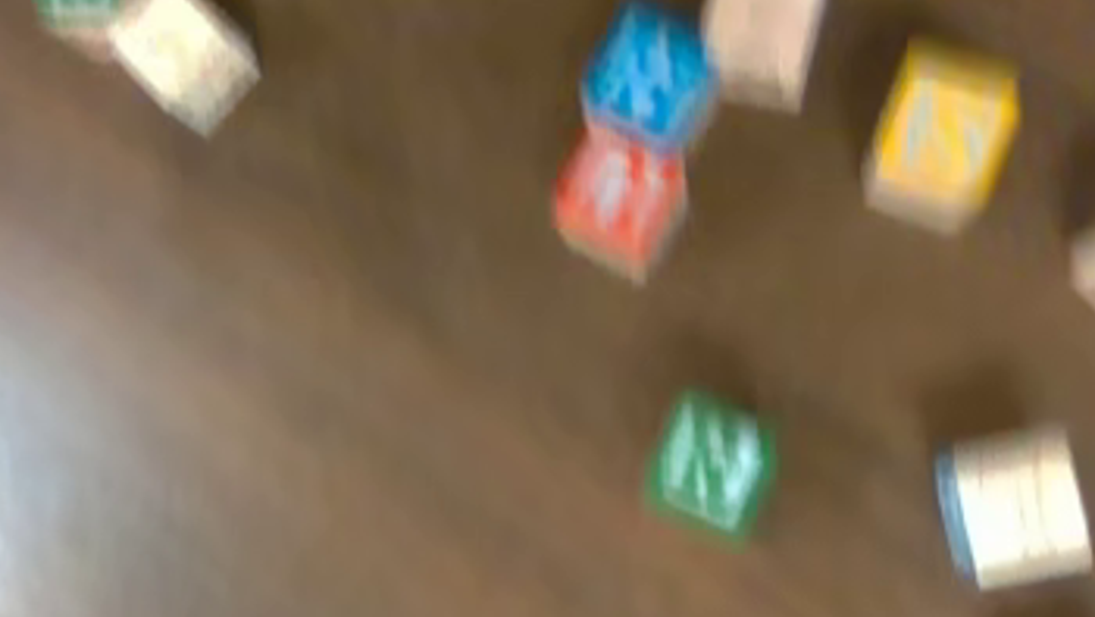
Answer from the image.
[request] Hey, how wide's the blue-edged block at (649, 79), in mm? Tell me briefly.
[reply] Somewhere near 37 mm.
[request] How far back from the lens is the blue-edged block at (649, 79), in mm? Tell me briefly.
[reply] It's 296 mm away.
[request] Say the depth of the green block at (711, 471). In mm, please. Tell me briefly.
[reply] 290 mm.
